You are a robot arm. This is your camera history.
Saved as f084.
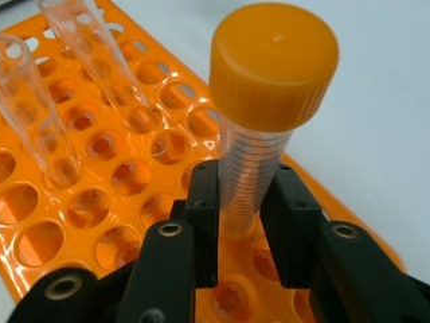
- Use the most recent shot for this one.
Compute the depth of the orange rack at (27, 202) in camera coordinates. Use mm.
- 127 millimeters.
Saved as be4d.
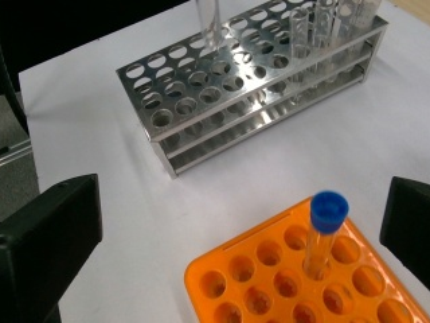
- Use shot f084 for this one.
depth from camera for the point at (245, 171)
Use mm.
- 70 millimeters.
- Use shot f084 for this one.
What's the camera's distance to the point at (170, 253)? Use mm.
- 60 millimeters.
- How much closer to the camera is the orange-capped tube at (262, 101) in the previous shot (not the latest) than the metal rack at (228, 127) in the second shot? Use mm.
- 236 millimeters.
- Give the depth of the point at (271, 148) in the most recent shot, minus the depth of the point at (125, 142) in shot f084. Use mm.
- 166 millimeters.
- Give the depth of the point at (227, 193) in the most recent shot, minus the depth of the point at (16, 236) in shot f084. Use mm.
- 170 millimeters.
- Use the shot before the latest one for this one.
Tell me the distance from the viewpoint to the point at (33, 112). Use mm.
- 88 millimeters.
